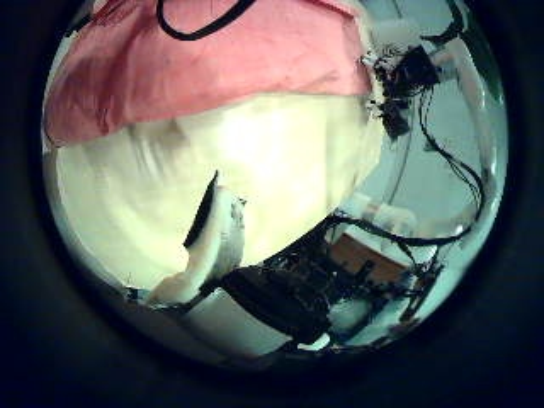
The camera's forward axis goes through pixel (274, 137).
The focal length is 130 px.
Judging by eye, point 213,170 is 138 mm from the camera.
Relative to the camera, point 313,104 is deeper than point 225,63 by 107 mm.
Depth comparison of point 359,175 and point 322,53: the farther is point 359,175.
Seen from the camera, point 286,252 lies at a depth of 342 mm.
